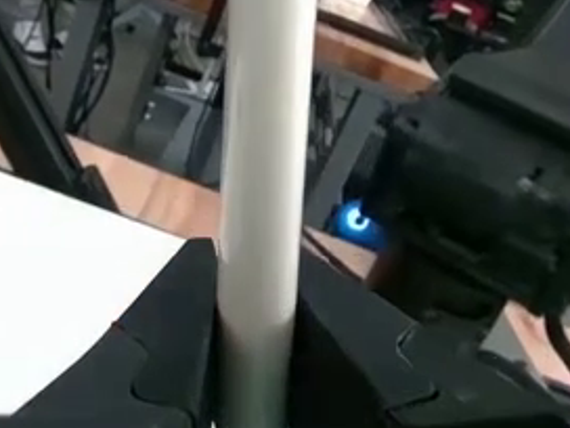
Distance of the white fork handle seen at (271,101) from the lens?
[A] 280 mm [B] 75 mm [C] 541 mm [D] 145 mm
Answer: B
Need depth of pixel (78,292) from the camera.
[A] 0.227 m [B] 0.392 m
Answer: A
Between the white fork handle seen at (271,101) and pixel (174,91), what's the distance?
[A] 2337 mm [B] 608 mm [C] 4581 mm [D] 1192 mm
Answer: A
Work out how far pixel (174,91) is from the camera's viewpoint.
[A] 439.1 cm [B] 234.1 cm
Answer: B
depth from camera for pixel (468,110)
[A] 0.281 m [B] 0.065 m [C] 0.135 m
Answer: A
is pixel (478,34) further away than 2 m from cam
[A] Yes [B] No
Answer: A
